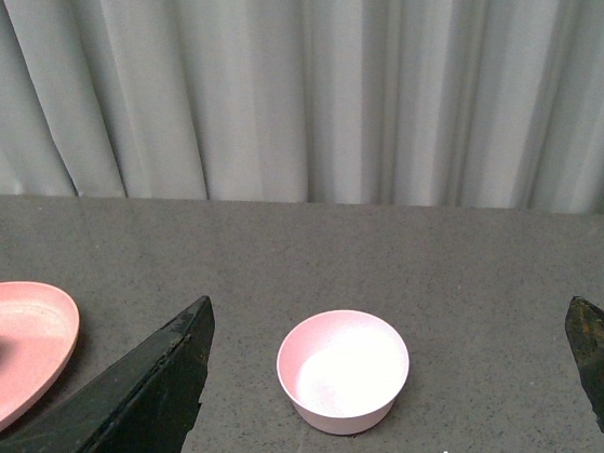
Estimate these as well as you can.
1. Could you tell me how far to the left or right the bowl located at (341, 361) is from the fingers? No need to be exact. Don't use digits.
thirteen millimetres to the left
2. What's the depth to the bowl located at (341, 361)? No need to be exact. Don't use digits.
four hundred forty-eight millimetres
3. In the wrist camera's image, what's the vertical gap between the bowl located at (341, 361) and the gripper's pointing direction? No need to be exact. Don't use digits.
two hundred ninety-one millimetres down
